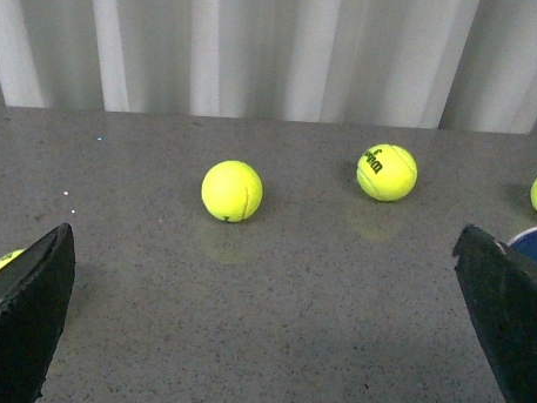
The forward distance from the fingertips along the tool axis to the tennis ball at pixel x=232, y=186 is 33.2 centimeters.
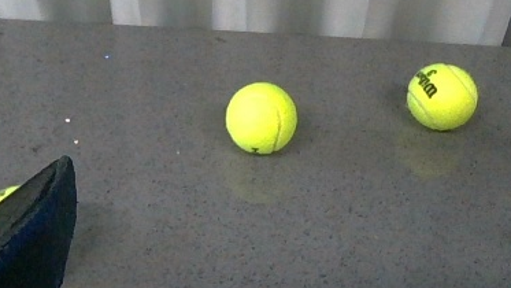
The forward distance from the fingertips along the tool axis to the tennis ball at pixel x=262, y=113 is 33.2 centimeters.
